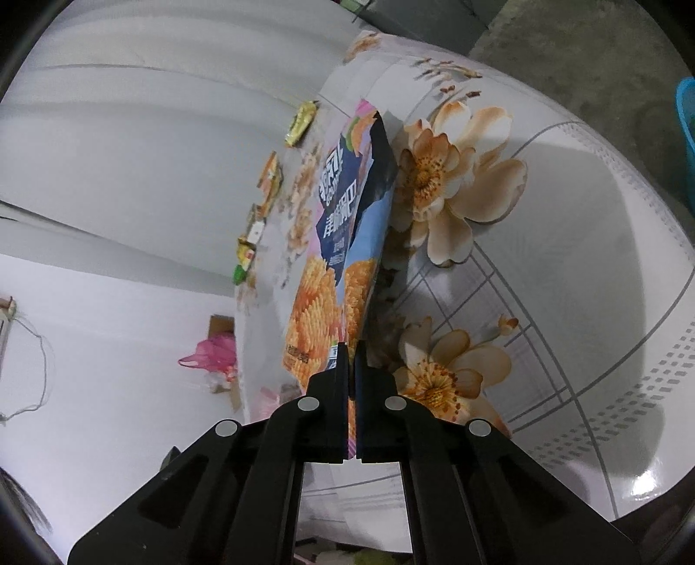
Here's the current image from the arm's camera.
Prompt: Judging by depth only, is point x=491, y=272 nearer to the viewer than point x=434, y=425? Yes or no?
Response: no

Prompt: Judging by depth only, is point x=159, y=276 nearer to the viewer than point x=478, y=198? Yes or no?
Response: no

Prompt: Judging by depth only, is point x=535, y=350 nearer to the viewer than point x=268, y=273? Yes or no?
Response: yes

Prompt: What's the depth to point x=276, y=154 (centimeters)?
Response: 48.1 centimetres

